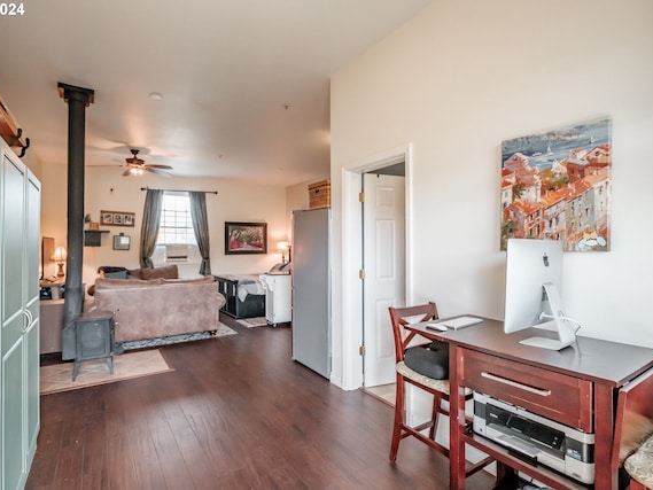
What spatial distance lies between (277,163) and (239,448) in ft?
18.6

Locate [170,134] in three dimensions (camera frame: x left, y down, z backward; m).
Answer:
(2.30, -1.63, -5.51)

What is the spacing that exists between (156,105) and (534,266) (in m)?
4.39

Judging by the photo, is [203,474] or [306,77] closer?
[203,474]

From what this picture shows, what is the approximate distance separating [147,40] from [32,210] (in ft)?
5.41

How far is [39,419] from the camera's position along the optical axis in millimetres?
2831

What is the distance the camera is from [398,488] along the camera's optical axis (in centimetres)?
205

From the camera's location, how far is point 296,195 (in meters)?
9.40

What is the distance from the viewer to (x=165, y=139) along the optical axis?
5.75 meters

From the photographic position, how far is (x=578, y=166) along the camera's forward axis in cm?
172

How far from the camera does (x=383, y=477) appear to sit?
84.4 inches

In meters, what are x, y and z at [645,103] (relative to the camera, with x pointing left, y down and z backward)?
(-1.36, -0.60, -1.51)

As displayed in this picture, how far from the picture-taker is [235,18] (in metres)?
2.75

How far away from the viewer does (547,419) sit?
1388 millimetres

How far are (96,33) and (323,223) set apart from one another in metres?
2.45

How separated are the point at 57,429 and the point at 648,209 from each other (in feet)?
12.9

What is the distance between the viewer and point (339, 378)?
360 centimetres

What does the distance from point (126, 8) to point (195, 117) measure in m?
2.19

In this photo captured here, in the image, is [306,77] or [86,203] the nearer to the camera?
[306,77]

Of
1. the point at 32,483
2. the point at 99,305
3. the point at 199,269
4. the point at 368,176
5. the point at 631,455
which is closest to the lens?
the point at 631,455

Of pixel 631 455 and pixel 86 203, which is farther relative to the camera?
pixel 86 203

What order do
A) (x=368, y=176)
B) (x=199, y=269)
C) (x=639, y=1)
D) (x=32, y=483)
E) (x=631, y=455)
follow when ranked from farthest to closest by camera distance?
1. (x=199, y=269)
2. (x=368, y=176)
3. (x=32, y=483)
4. (x=639, y=1)
5. (x=631, y=455)

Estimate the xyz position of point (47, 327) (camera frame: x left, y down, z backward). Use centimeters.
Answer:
(333, 99, -451)
